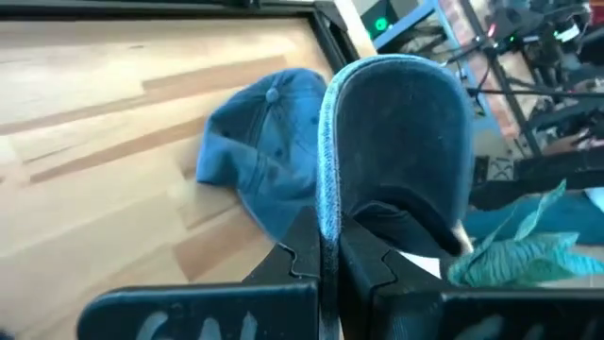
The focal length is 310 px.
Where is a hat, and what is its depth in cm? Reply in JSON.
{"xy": [281, 171], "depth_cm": 33.9}
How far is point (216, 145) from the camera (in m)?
0.314
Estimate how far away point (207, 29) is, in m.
0.394
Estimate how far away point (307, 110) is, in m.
0.389
